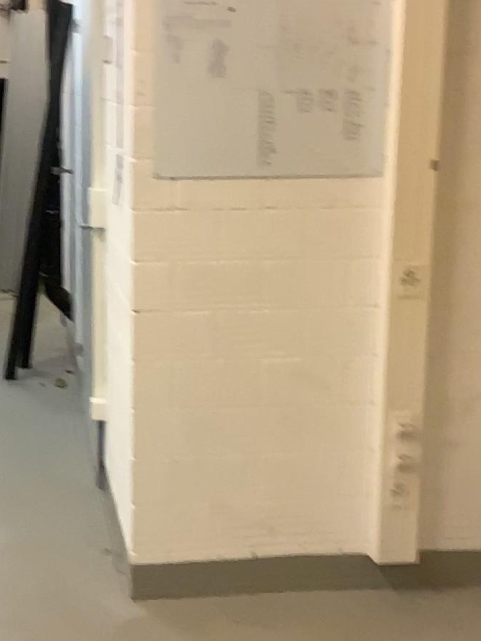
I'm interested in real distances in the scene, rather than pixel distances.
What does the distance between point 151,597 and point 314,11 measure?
5.84 ft

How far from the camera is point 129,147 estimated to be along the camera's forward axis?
3262mm

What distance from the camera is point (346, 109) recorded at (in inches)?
131

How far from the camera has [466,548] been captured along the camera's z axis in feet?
12.2

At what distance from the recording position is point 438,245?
11.4 feet

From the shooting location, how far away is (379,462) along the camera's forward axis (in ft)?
11.6

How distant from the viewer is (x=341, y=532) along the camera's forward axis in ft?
11.9

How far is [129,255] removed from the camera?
10.9 ft

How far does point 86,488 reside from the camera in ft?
14.6

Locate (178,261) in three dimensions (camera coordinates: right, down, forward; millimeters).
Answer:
(-178, -171, 3320)

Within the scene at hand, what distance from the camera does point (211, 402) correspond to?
3.43 meters

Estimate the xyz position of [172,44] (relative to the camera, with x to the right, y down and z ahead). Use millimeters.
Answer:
(-187, -769, 3192)

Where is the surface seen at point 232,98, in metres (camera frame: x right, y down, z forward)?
(-0.02, -0.63, 3.25)
